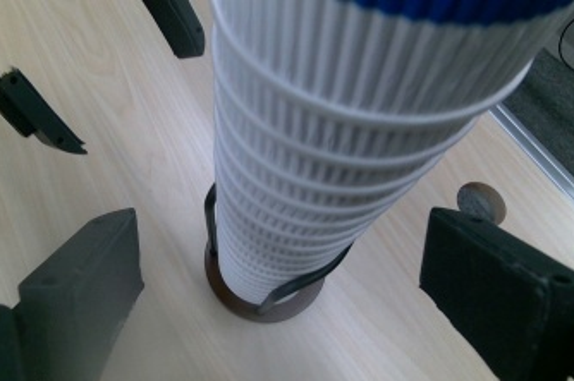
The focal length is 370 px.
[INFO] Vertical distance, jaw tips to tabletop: 8.9 in
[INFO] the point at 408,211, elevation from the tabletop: 0.0 in
